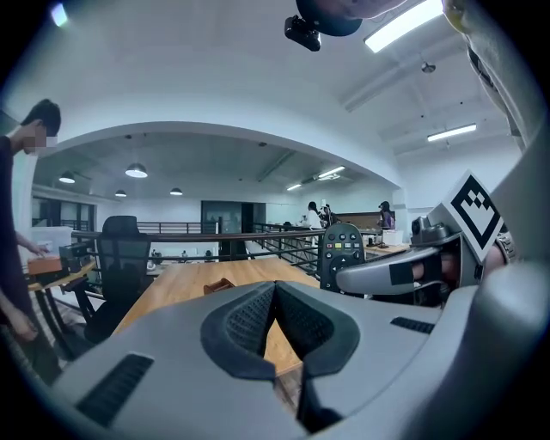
camera-nearest of point (272, 116) and point (229, 122):
Point (229, 122).
camera-nearest of point (388, 198) and point (223, 276):
Point (223, 276).
camera-nearest of point (275, 265) and point (351, 157):
Point (275, 265).
depth to point (292, 113):
1.62 m.
Distance (point (292, 113), point (388, 198)):
4.33 m.
